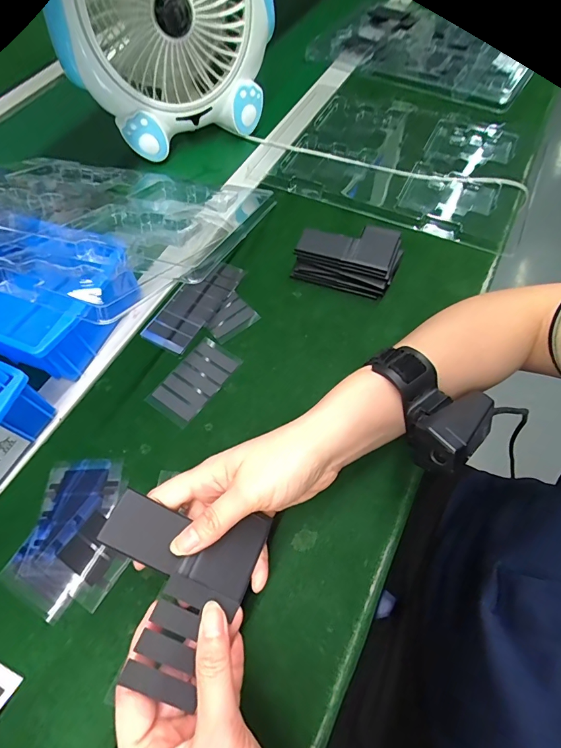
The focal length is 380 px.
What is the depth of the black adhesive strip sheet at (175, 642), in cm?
21.8
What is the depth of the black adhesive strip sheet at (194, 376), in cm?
36.3
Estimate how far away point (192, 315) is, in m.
0.406
